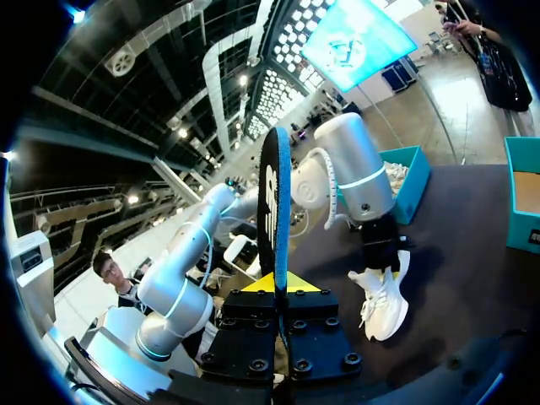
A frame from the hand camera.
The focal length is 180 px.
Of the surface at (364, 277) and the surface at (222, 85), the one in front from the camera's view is the surface at (364, 277).
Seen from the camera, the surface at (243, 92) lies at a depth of 6.32 metres.
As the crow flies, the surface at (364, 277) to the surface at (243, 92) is 8.05 metres.
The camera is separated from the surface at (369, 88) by 4.11 metres.
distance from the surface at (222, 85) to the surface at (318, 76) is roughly 3.60 metres
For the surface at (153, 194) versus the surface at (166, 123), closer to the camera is the surface at (166, 123).
